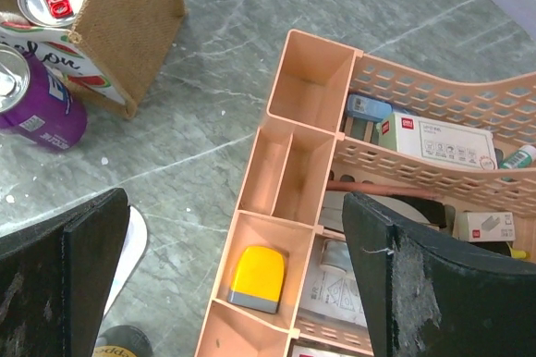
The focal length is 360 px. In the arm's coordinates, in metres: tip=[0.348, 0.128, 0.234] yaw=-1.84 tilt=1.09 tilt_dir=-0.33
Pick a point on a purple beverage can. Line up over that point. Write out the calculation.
Purple beverage can: pixel (6, 91)
Where the gripper would land: (222, 214)
Gap right in the image ≈ -0.158 m
Gap up in the image ≈ 0.080 m
Image right, in the arm's axes = (cos(yaw), sin(yaw)) = (cos(-1.84), sin(-1.84)) = (-0.266, -0.964)
Image up, in the arm's axes = (-sin(yaw), cos(yaw)) = (0.964, -0.266)
Move = gap right * image right + gap up * image up = -0.158 * (-0.266, -0.964) + 0.080 * (0.964, -0.266) = (0.119, 0.131) m
New position = tip + move = (0.348, 0.128) + (0.119, 0.131) = (0.467, 0.259) m
Length of the move = sqrt(0.119^2 + 0.131^2) = 0.177 m
Already lined up (within 0.02 m)? 0.177 >= 0.02, so no
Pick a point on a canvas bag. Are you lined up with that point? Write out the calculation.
Canvas bag: pixel (132, 12)
Where the gripper would land: (222, 214)
Gap right in the image ≈ -0.080 m
Gap up in the image ≈ 0.159 m
Image right, in the arm's axes = (cos(yaw), sin(yaw)) = (cos(-1.84), sin(-1.84)) = (-0.266, -0.964)
Image up, in the arm's axes = (-sin(yaw), cos(yaw)) = (0.964, -0.266)
Move = gap right * image right + gap up * image up = -0.080 * (-0.266, -0.964) + 0.159 * (0.964, -0.266) = (0.175, 0.035) m
New position = tip + move = (0.348, 0.128) + (0.175, 0.035) = (0.523, 0.163) m
Length of the move = sqrt(0.175^2 + 0.035^2) = 0.178 m
Lined up (within 0.02 m)? 0.178 >= 0.02, so no
